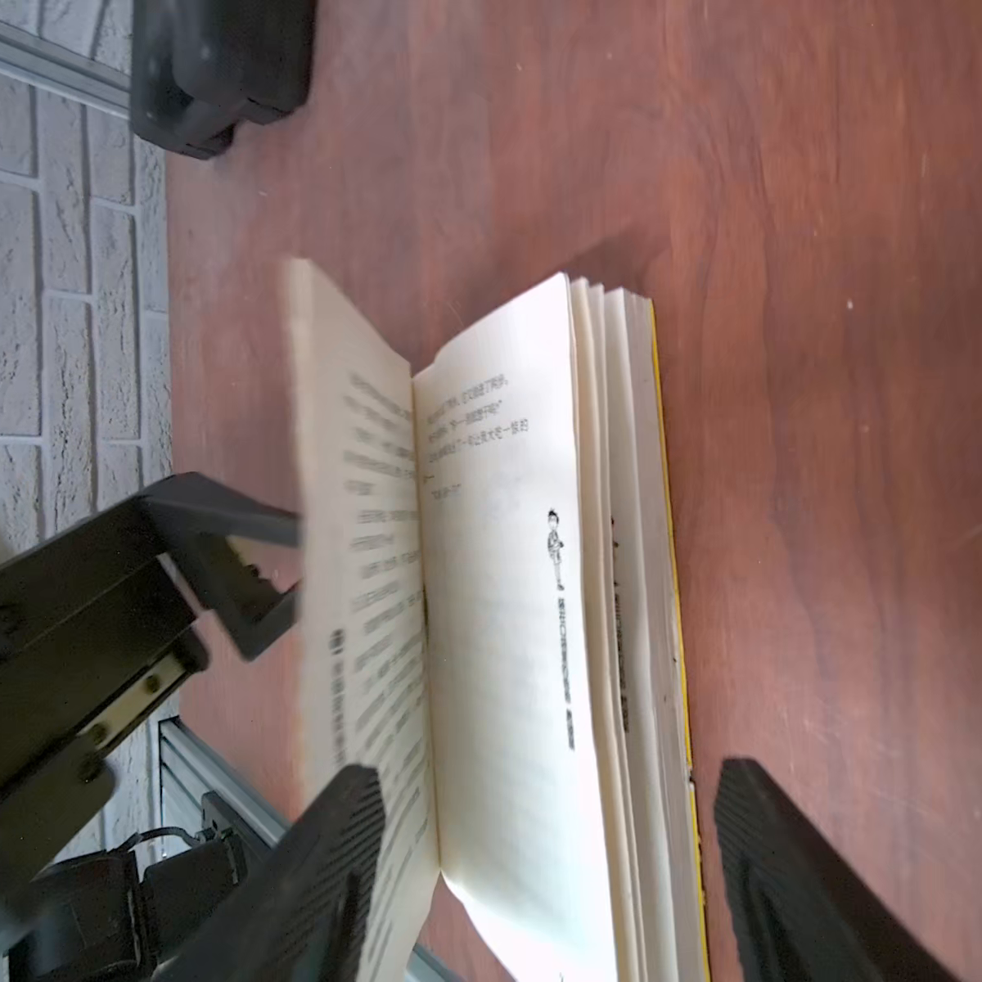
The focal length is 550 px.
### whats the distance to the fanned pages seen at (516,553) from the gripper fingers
8.5 cm.

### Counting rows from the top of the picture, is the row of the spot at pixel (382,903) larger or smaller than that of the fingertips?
Larger.

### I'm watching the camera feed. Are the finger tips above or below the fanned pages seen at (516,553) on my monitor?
Below.

